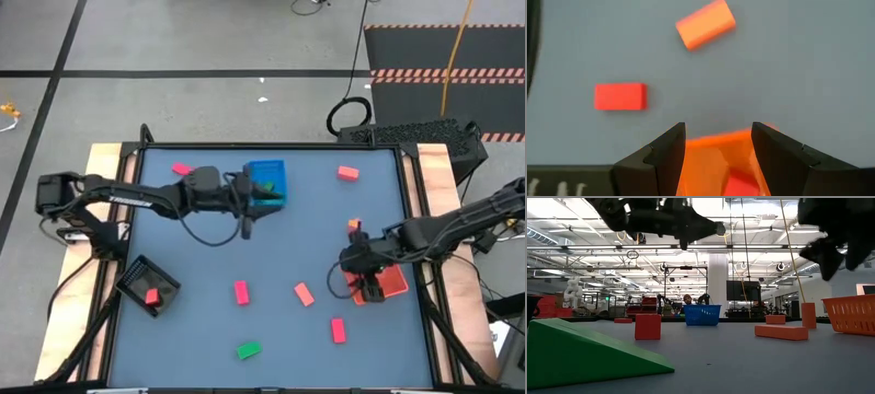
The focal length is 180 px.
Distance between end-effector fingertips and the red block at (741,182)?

It's 8.4 cm.

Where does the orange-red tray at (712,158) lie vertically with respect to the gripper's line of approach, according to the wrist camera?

Just 7.1 cm down.

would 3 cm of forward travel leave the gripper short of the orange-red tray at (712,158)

yes

